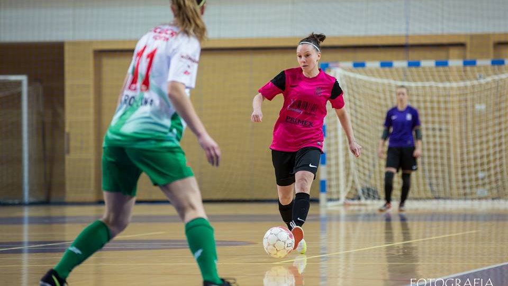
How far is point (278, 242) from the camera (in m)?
12.03
